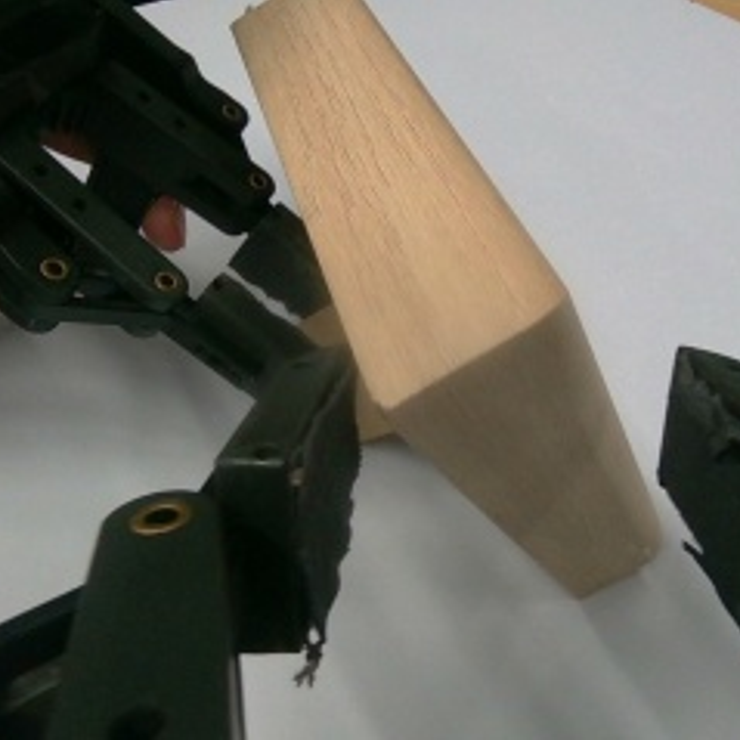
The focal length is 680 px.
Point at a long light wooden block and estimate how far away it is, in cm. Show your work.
Location: (484, 382)
Edges: (348, 330), (539, 251)
Apparent size = sqrt((539 - 348)^2 + (330 - 251)^2) = 207 px
True size ≈ 2.9 cm
Distance = focal length * true size / apparent size = 680 * 2.9 / 207 = 9.5 cm
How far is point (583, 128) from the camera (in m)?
0.33
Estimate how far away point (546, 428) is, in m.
0.10
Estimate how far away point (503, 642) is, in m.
0.18
